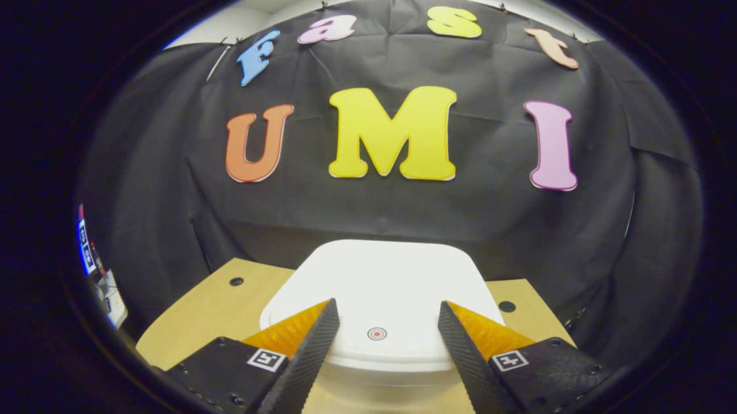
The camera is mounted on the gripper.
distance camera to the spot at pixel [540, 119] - 37.6 cm
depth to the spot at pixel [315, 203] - 59.9 cm
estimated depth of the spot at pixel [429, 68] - 46.1 cm
